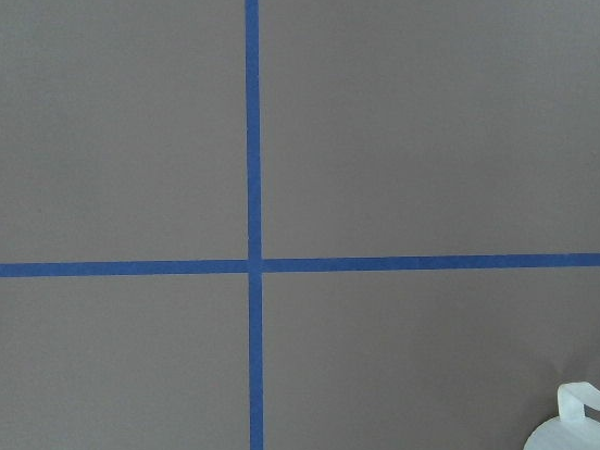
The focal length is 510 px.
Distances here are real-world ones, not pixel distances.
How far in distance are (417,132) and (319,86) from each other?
81 millimetres

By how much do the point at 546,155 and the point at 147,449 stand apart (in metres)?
0.37

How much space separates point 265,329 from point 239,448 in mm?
89

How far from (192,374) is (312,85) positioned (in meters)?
0.23

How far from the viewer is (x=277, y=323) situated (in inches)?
14.70

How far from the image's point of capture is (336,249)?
0.38 m

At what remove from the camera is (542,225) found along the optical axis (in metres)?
0.38

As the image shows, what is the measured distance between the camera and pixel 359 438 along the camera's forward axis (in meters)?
0.37

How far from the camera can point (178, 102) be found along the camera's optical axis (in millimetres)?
378

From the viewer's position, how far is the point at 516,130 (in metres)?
0.38

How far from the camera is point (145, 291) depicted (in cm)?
37.4

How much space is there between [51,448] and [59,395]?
3.9 centimetres

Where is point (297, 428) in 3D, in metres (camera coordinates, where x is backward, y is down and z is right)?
(-0.371, 0.150, -0.002)

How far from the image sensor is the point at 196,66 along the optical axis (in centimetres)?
37.9

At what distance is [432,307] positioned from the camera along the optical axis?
37.4 cm

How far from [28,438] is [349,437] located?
23.5cm

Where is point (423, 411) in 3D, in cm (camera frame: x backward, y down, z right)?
(-37.1, 13.9, 9.2)

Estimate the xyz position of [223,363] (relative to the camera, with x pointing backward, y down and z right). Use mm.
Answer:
(-372, 102, -56)
